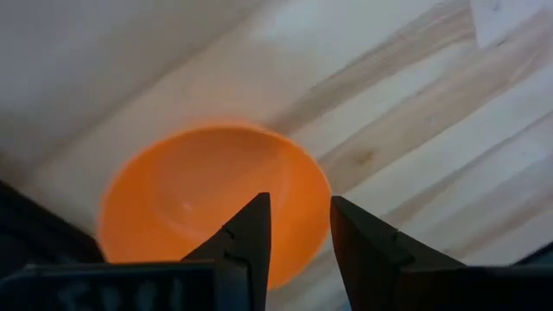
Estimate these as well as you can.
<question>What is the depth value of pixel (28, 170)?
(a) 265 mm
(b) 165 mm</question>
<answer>b</answer>
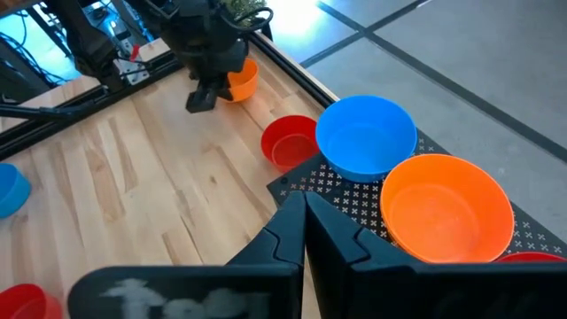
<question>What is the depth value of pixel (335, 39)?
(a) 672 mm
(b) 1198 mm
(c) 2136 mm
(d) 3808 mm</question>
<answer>c</answer>
